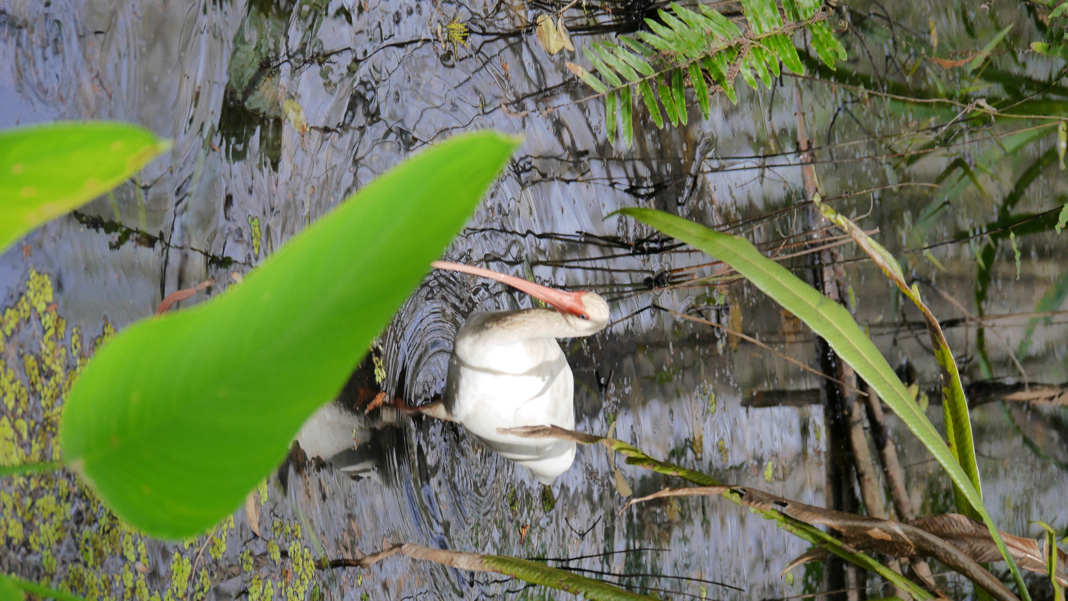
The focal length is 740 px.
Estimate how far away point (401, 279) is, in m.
0.208
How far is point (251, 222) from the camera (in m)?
0.588
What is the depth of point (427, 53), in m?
0.747
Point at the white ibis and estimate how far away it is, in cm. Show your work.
Pixel: (519, 372)
Edges: (507, 458), (532, 282)
Apparent span = √((532 − 507)² + (458 − 282)²) = 178 px
True span ≈ 16.5 cm
Distance = focal length × true span ÷ apparent span = 740 × 16.5 ÷ 178 = 68.6 cm
